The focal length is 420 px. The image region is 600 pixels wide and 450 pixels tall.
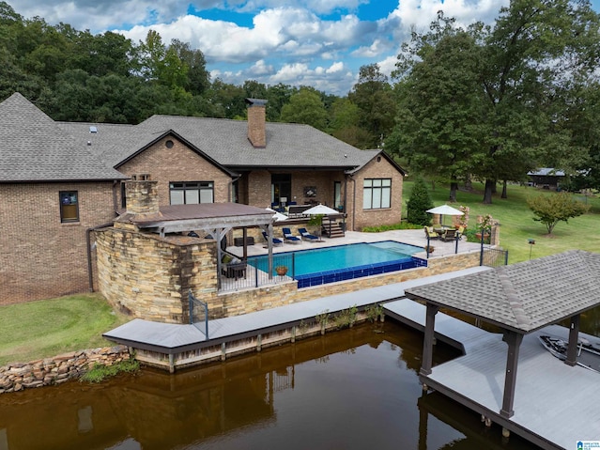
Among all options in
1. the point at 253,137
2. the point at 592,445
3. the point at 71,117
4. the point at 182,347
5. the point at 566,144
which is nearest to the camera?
the point at 592,445

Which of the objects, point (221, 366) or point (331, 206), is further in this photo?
point (331, 206)

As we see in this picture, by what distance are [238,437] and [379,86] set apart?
5520 cm

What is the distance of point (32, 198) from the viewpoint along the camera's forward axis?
14.1 metres

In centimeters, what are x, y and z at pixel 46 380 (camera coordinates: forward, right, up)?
(1072, -655, -403)

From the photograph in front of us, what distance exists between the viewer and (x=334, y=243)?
859 inches

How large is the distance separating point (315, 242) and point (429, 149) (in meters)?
20.2

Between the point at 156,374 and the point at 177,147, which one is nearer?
the point at 156,374

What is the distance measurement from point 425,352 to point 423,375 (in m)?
0.58

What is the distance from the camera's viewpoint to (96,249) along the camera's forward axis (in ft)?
50.2

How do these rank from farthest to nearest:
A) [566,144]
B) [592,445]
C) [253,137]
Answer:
[566,144]
[253,137]
[592,445]

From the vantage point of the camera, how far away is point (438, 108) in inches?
1415

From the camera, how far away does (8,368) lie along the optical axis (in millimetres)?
10508

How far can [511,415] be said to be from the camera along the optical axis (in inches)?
341

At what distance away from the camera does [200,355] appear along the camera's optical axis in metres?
11.9

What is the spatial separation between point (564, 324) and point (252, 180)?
16.2 meters

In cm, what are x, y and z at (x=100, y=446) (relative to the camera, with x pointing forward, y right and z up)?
(882, -423, -471)

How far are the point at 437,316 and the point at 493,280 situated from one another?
4817 mm

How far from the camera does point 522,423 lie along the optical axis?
27.8 ft

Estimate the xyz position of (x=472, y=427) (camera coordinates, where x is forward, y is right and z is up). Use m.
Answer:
(9.41, 3.92, -4.60)

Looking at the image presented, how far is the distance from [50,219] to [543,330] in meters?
17.0

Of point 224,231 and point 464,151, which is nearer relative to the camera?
point 224,231

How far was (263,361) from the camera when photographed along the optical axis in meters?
12.4
